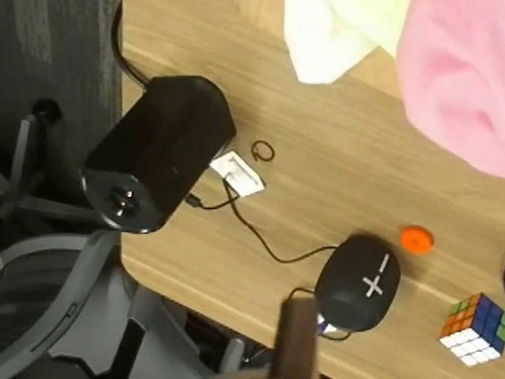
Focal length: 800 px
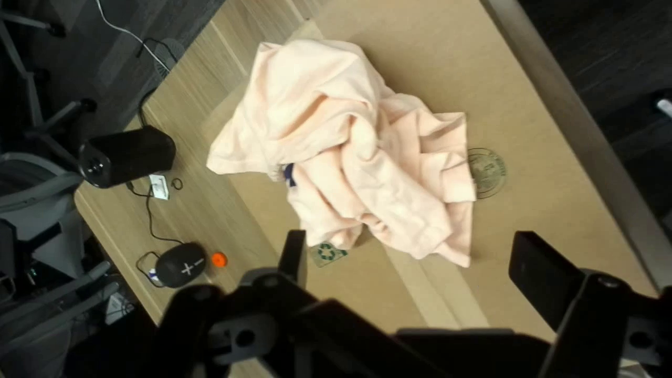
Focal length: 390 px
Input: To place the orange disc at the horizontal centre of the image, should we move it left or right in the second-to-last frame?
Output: Left.
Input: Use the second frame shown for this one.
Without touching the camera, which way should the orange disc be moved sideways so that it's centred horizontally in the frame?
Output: Right.
